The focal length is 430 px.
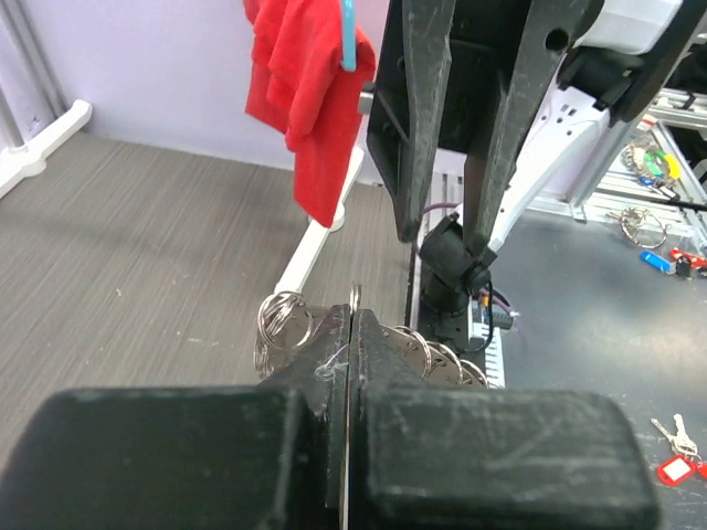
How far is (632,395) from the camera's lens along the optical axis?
564 mm

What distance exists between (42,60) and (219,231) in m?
0.479

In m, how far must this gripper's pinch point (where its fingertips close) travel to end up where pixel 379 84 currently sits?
0.103

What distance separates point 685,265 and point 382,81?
2.563ft

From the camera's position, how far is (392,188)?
18.1 cm

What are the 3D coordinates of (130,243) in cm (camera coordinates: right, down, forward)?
(-33.6, -3.6, 64.8)

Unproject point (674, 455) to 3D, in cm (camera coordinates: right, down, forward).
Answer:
(38.5, 22.6, 51.4)

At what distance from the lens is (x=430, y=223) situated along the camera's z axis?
737 mm

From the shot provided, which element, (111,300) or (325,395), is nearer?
(325,395)

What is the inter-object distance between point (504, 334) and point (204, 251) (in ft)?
1.493

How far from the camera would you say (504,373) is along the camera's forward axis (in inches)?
22.34

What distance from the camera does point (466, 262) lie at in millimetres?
516

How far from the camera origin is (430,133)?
0.495 ft

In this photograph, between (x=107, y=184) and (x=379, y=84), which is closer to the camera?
(x=379, y=84)

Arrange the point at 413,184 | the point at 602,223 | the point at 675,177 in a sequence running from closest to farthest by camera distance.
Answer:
the point at 413,184 → the point at 602,223 → the point at 675,177

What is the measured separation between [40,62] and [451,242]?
2.631 ft

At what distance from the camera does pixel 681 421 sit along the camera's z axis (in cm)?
54.4

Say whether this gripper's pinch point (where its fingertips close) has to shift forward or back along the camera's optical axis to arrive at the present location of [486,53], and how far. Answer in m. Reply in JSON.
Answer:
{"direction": "forward", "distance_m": 0.028}

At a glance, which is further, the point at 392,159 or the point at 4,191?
the point at 4,191

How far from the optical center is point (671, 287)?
2.299 feet

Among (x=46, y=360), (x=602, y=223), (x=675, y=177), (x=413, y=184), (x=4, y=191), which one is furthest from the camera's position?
(x=675, y=177)

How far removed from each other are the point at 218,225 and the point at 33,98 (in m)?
0.465

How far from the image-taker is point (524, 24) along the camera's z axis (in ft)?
0.500

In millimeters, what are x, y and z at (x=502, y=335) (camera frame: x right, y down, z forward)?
(208, 96, 607)

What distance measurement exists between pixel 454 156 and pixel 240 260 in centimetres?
44.2

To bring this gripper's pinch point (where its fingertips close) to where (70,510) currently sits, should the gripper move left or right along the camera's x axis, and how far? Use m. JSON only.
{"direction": "left", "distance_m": 0.017}

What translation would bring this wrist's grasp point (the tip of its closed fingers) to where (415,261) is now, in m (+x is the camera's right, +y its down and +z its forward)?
(0.100, -0.026, 0.533)
